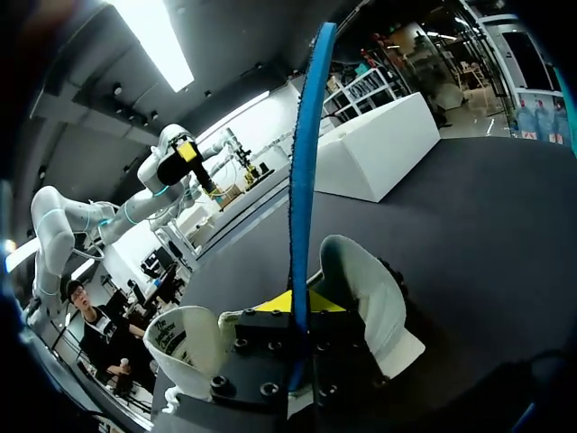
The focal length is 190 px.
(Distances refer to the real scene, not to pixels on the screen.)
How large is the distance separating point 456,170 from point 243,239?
0.714 metres

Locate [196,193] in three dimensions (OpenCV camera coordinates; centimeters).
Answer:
(-108.9, -29.6, 173.1)

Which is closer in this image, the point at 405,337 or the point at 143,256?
the point at 405,337

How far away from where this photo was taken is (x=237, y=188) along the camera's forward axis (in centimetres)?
420.6

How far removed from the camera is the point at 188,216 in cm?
404.7

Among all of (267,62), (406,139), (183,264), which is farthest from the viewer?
(267,62)

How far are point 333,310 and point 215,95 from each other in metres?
5.270

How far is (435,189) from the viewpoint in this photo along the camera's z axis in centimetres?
26.0

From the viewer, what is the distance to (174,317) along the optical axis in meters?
0.087

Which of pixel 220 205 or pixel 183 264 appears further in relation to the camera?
pixel 220 205

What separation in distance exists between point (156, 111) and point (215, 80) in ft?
4.913

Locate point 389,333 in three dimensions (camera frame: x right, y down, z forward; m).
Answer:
(0.054, 0.069, 0.093)

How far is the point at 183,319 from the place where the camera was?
9.3 centimetres

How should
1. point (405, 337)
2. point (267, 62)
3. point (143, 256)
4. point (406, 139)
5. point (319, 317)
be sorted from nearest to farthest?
1. point (319, 317)
2. point (405, 337)
3. point (406, 139)
4. point (267, 62)
5. point (143, 256)

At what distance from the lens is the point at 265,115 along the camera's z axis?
421.1 centimetres

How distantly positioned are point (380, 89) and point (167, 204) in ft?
11.220

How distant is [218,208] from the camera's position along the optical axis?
13.787 ft

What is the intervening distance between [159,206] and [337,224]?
1.843ft

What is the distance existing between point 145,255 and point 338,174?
19.238 feet

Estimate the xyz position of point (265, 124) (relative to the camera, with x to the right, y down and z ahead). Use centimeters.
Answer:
(-89.9, -244.1, 426.2)

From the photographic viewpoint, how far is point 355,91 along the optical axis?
2.981 metres

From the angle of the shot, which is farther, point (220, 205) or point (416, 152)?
point (220, 205)

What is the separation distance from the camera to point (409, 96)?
0.313 m
